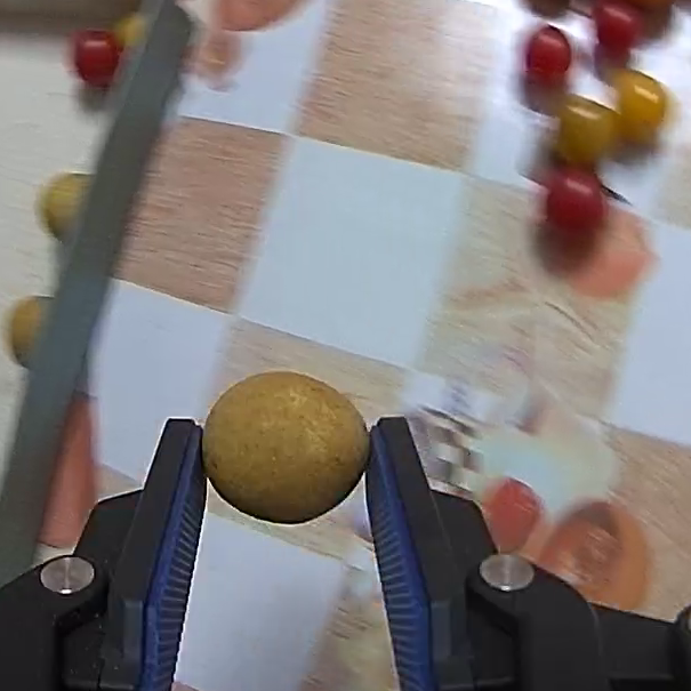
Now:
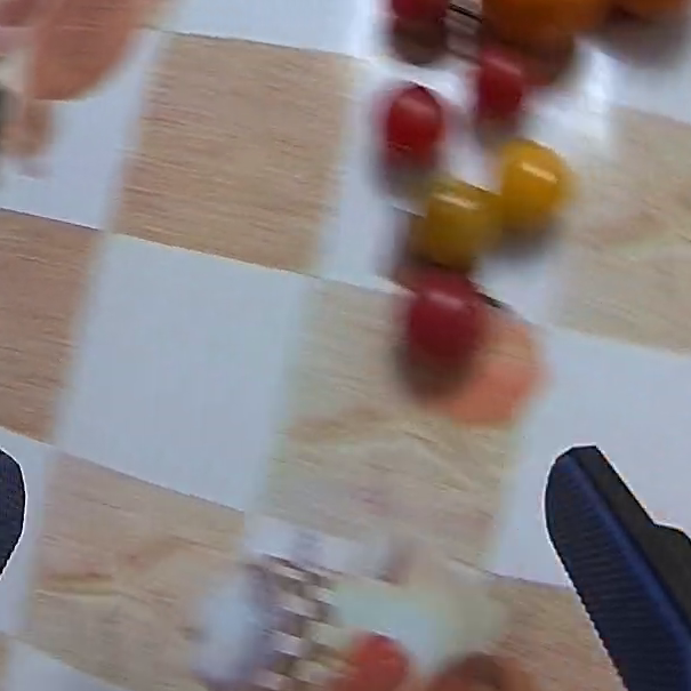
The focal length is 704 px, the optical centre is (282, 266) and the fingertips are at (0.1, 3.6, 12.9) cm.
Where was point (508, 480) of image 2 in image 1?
[624, 345]
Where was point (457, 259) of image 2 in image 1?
[585, 160]
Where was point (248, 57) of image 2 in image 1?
[408, 2]
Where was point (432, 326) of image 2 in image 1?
[565, 213]
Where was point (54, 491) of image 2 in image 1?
[232, 353]
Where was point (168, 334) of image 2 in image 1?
[344, 218]
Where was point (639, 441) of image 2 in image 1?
out of view
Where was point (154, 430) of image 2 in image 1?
[329, 298]
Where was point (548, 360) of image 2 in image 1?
[656, 248]
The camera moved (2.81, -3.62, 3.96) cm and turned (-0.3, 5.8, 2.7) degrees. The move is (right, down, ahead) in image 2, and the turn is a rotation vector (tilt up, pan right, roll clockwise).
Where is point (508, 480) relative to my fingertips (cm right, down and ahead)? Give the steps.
In image 1: (624, 345)
Lens distortion: large, but it mostly cancels out here
Without the rotation = (624, 345) rotated by (0.3, -5.8, -2.7) degrees = (543, 324)
Shift in y = 324 − 480 = -156 px
Pixels from centre = 324 − 266 = 58 px
Depth = (focal length × move down − pixels from centre × move ahead) / shift = (704 × (-3.62) − 58 × 3.96) / (-156) = (-2548.48 − 229.68) / (-156) = -2778.16 / (-156) = 17.8 cm
Right of the camera ≈ 6.1 cm
Down from the camera ≈ 5.8 cm
Offset = (right, down, depth) − fingertips = (6.1, 5.8, 17.8) − (0.1, 3.6, 12.9) = (6.0, 2.2, 4.9) cm
Between the fingers? no
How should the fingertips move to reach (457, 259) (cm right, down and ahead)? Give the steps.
In image 1: (585, 160)
Lens distortion: too large to triangulate
Estimated depth ≈ 17.0 cm
Right of the camera = (x − centre x) × depth / focal length = (457 − 282) × 17.0 / 704 = 4.2 cm
Down from the camera = (y − centre y) × depth / focal length = (259 − 266) × 17.0 / 704 = -0.2 cm
Offset = (right, down, depth) − fingertips = (4.2, -0.2, 17.0) − (0.1, 3.6, 12.9) = (4.1, -3.8, 4.1) cm
Between the fingers? no
